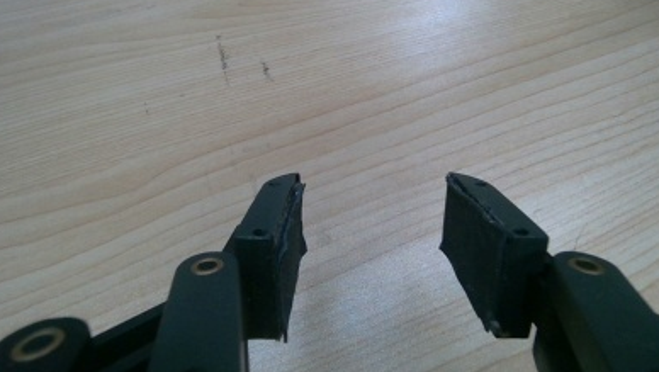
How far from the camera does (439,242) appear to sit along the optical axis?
0.469ft

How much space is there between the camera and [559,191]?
0.150 m

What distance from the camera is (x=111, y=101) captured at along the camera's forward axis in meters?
0.193

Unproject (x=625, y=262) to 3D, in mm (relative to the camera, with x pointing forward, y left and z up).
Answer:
(134, -111, -29)

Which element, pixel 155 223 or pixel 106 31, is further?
pixel 106 31

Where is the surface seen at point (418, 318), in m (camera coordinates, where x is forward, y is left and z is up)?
(0.130, -0.031, -0.047)

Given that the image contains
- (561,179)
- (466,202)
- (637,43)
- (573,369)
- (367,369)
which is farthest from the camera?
(637,43)

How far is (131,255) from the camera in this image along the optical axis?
0.488 ft

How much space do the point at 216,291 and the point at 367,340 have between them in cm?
7.9

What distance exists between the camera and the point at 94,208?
161 mm

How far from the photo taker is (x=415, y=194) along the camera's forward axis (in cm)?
15.4

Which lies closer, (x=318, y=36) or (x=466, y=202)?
(x=466, y=202)

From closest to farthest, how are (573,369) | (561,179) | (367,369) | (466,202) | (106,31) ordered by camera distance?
(573,369) → (466,202) → (367,369) → (561,179) → (106,31)

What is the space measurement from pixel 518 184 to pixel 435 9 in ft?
0.397

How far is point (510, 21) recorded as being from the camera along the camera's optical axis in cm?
20.5

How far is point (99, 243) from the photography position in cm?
15.2

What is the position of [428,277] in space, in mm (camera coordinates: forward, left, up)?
(136, -37, -34)

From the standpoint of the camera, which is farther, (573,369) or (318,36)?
(318,36)

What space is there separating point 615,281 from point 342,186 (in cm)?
10.7

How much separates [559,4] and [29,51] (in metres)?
0.311

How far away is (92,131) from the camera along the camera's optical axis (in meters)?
0.184

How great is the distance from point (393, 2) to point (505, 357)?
19.5cm

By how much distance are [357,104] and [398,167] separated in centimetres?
4.1
